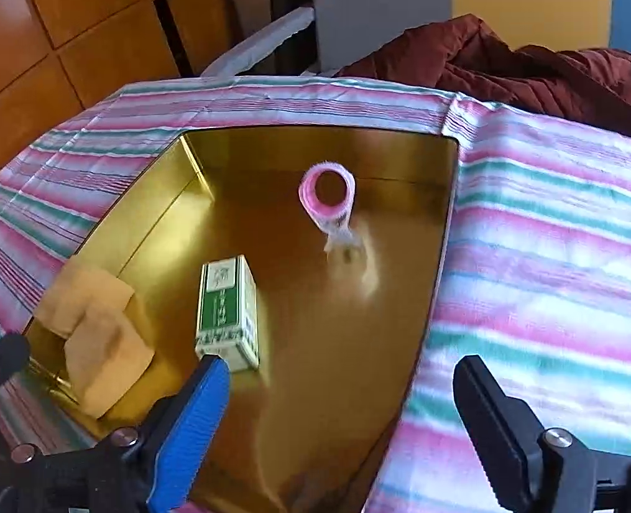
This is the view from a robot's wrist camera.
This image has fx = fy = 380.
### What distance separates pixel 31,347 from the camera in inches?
9.4

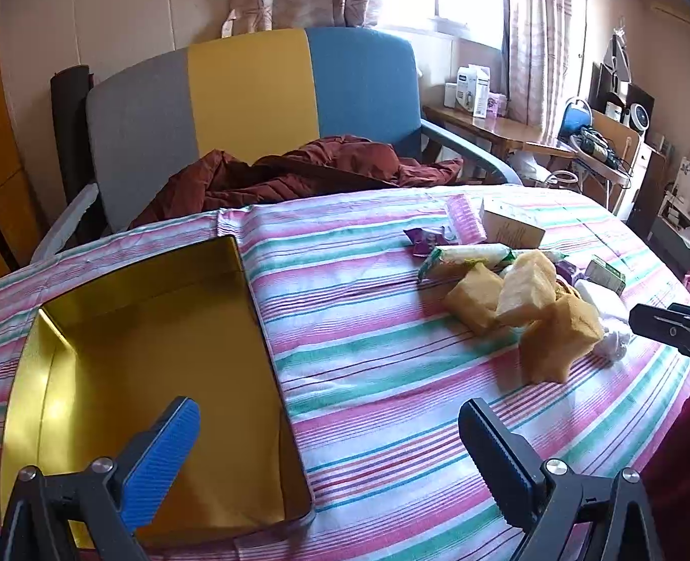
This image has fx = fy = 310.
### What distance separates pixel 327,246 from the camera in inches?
15.4

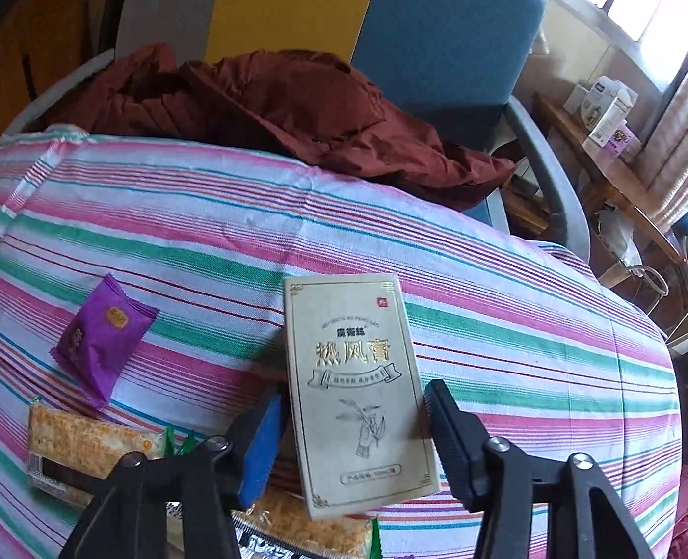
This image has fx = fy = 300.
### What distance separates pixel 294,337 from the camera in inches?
4.5

